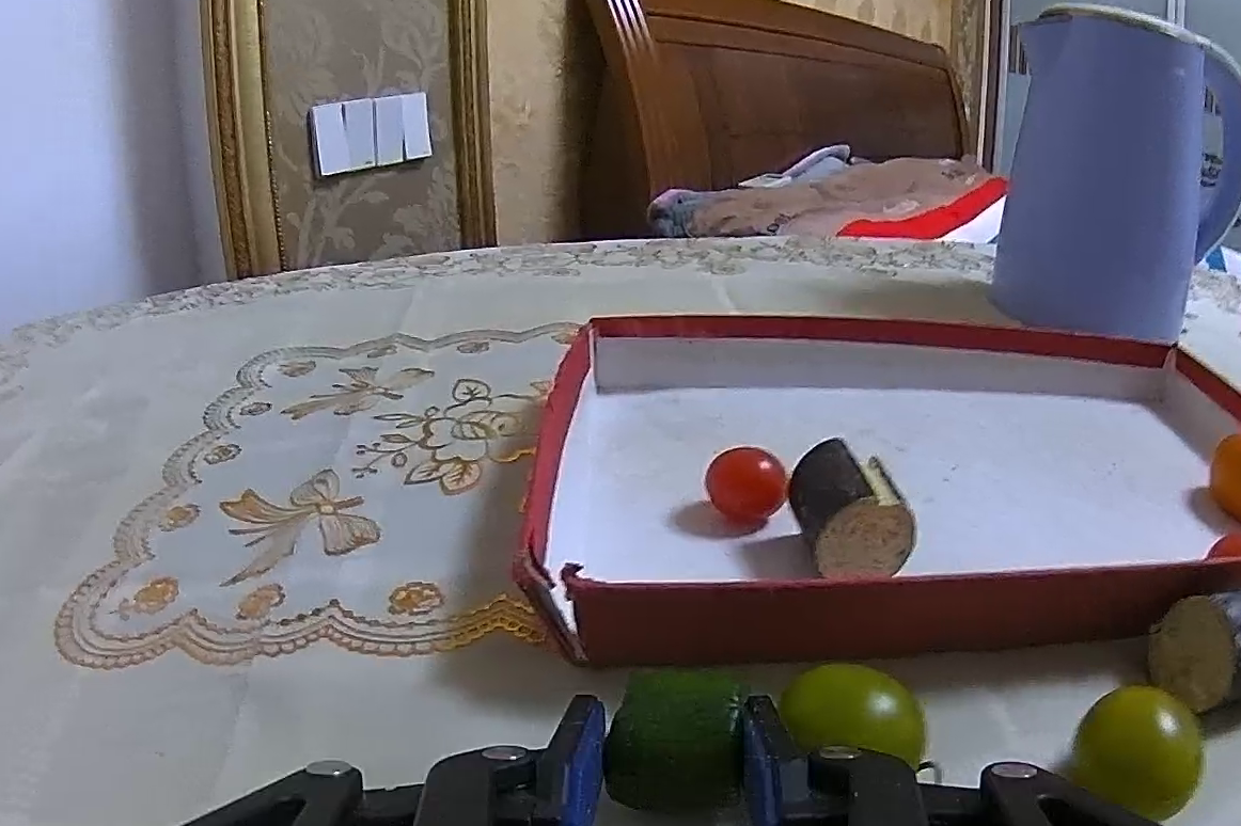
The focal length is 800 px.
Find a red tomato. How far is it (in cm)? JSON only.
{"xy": [745, 480], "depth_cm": 26.4}
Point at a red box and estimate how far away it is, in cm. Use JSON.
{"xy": [1049, 461], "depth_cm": 31.7}
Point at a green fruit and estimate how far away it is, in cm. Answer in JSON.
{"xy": [1137, 740], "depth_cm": 15.6}
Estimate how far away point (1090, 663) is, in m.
0.214
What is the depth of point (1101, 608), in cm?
20.9
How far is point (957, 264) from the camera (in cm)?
63.5
